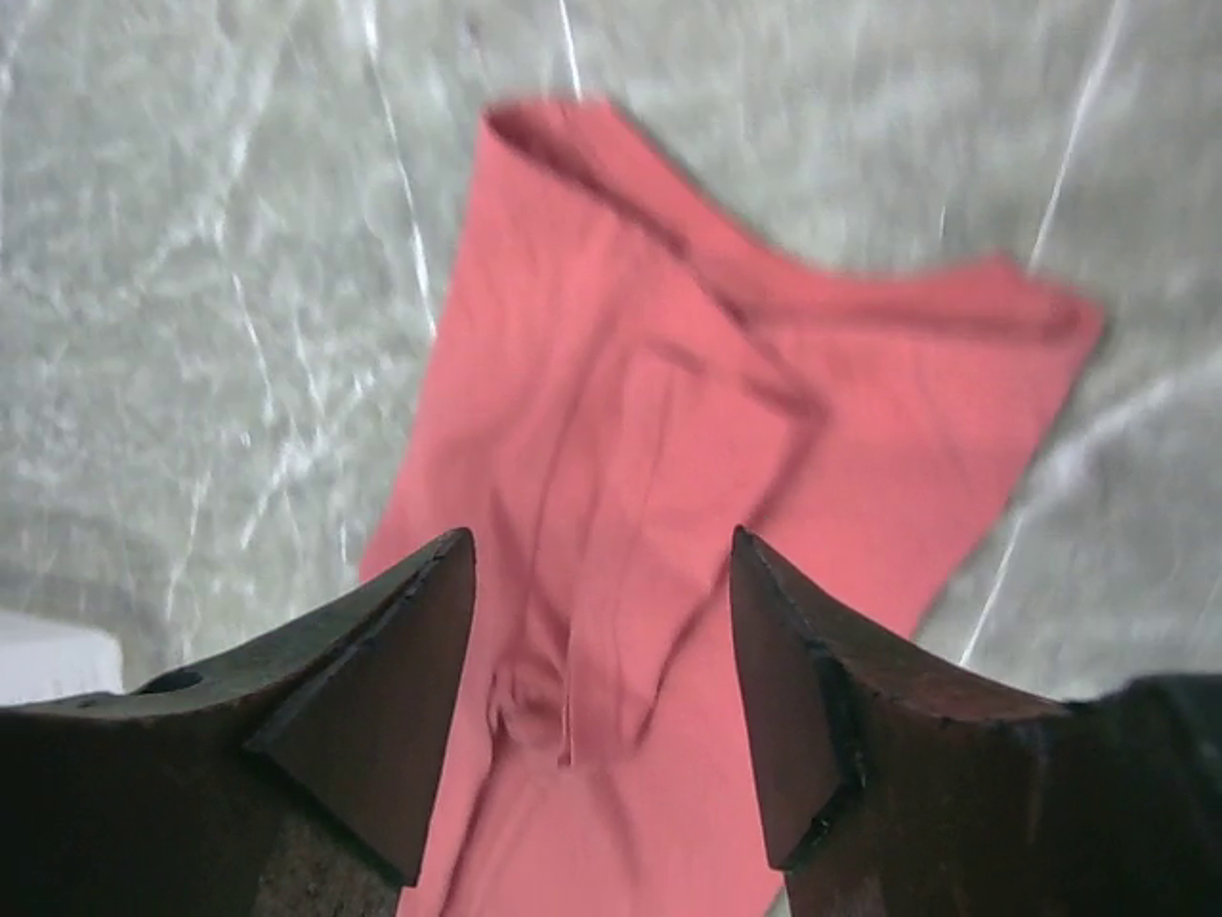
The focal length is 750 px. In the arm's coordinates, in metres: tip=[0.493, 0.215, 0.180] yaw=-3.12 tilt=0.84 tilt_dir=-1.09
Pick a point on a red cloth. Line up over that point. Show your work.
Red cloth: at (652, 383)
Where the gripper would land: (789, 456)
Offset right in the image ≈ -0.059 m
Offset up in the image ≈ 0.025 m
Image right, in the arm's axes = (cos(yaw), sin(yaw)) = (cos(-3.12), sin(-3.12)) = (-1.000, -0.022)
Image up, in the arm's axes = (-sin(yaw), cos(yaw)) = (0.022, -1.000)
Move = offset right × image right + offset up × image up = -0.059 × (-1.000, -0.022) + 0.025 × (0.022, -1.000) = (0.060, -0.024) m
New position = tip + move = (0.493, 0.215) + (0.060, -0.024) = (0.553, 0.191) m
Length of the move = √(0.060² + (-0.024)²) = 0.065 m
Lined up before the move (within 0.02 m)? 0.065 ≥ 0.02, so no
